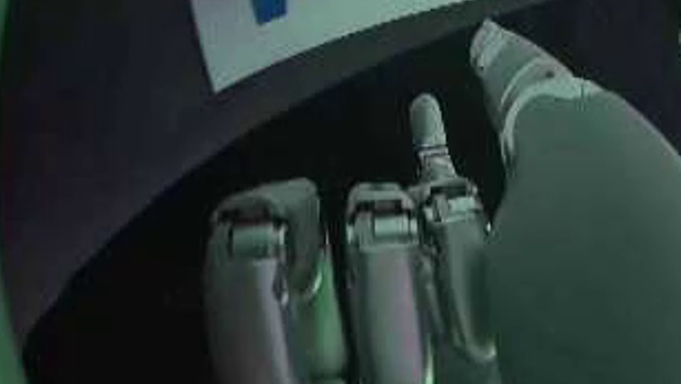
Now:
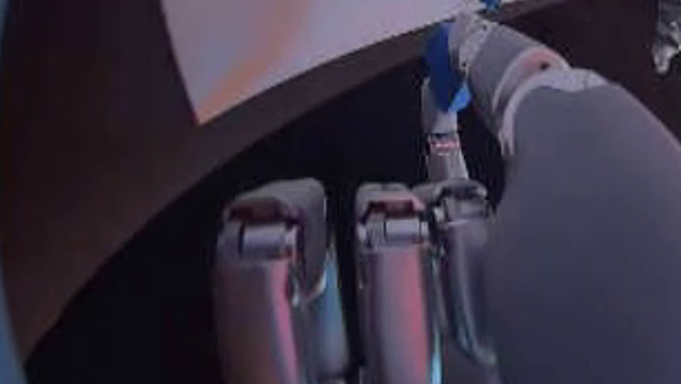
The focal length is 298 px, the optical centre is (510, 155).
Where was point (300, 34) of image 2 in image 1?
[322, 0]
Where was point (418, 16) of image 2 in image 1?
out of view
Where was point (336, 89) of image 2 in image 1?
[353, 69]
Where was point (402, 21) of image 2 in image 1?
out of view
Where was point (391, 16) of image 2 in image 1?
out of view
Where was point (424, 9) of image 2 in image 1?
out of view
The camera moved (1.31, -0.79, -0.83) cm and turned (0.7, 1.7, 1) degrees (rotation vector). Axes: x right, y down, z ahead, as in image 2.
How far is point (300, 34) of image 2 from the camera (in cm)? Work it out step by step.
Same point in image 1: (322, 0)
Lens distortion: too large to triangulate
Estimated depth ≈ 13.5 cm
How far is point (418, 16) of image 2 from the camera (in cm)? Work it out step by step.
Same point in image 1: out of view, so can't triangulate
Estimated depth ≈ 22.8 cm
